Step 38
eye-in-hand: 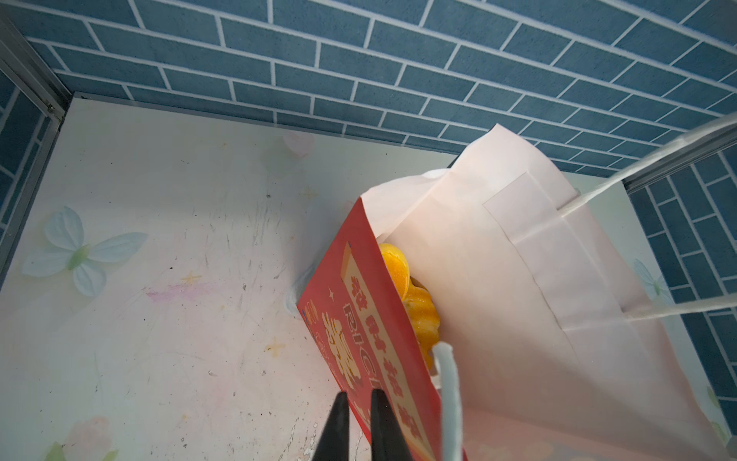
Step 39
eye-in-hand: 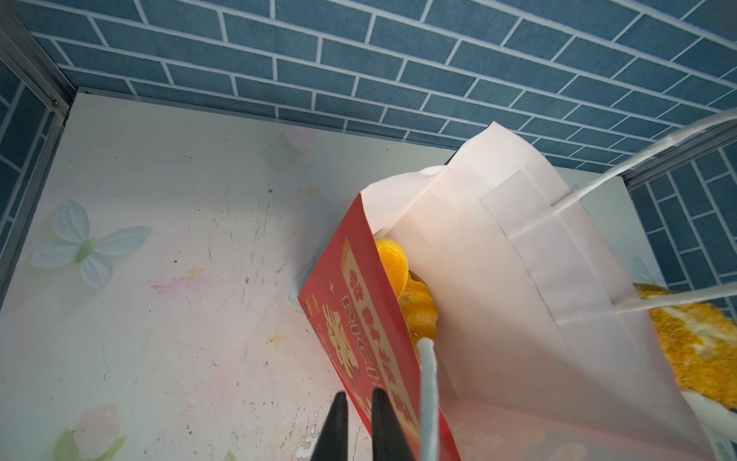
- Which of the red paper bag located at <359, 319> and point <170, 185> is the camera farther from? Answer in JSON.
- {"answer": "point <170, 185>"}
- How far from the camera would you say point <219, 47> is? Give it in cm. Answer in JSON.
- {"answer_cm": 34.7}
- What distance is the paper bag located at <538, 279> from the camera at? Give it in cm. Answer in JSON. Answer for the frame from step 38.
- {"answer_cm": 16.4}
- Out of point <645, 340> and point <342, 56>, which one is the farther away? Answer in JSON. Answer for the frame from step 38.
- {"answer": "point <342, 56>"}
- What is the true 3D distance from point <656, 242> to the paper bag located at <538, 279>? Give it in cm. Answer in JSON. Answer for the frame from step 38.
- {"answer_cm": 79.3}
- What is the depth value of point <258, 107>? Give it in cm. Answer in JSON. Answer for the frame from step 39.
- {"answer_cm": 42.8}
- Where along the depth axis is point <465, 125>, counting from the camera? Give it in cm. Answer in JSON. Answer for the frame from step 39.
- {"answer_cm": 49.1}
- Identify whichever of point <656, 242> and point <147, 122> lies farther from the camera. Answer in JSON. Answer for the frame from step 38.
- {"answer": "point <656, 242>"}
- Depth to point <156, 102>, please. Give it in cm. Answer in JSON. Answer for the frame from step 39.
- {"answer_cm": 40.6}
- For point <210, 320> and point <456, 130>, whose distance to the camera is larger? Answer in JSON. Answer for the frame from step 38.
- {"answer": "point <456, 130>"}
